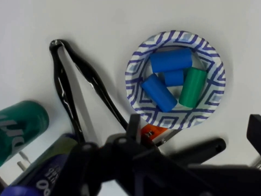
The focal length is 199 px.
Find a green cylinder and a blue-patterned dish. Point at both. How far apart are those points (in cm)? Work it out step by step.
Green cylinder: at (193, 87), depth ≈ 30.8 cm
Blue-patterned dish: at (215, 95), depth ≈ 30.7 cm
Difference across the image ≈ 3.5 cm
Depth difference = 30.8 − 30.7 = 0.1 cm
Total distance = √(difference across the image² + depth difference²) = √(3.5² + 0.1²) = 3.5 cm
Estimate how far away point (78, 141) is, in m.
0.336
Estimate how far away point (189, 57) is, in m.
0.291
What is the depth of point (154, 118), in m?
0.316
